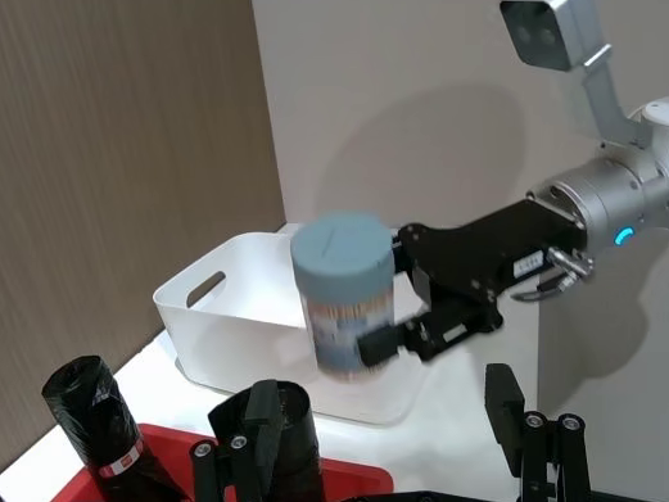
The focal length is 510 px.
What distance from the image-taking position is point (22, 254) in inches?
20.52

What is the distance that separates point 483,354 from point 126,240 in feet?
1.516

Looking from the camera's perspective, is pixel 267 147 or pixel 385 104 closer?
pixel 385 104

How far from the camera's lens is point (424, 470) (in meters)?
0.462

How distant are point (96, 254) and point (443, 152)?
0.558 metres

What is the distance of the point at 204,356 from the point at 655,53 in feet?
2.399

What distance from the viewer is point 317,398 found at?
0.531 metres

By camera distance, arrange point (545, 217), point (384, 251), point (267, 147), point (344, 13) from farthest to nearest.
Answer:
point (267, 147) > point (344, 13) > point (545, 217) > point (384, 251)

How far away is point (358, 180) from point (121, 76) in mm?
451

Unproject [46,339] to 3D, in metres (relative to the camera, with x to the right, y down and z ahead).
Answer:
(-0.305, 0.093, 0.556)

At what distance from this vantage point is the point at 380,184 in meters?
0.927

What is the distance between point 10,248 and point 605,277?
881 mm

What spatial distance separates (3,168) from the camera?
1.624 feet

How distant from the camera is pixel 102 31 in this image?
1.917ft

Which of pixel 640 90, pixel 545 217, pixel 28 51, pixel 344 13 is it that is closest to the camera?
pixel 545 217

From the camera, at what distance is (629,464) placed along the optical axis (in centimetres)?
102.8

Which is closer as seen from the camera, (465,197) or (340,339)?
(340,339)

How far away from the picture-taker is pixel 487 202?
87.0cm

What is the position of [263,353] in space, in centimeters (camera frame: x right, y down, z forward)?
(-7.1, 10.4, 52.5)

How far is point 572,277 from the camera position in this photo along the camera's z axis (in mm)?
282

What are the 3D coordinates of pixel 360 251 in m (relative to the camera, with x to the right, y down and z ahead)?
(0.013, 0.000, 0.260)

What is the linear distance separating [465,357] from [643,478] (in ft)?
2.411
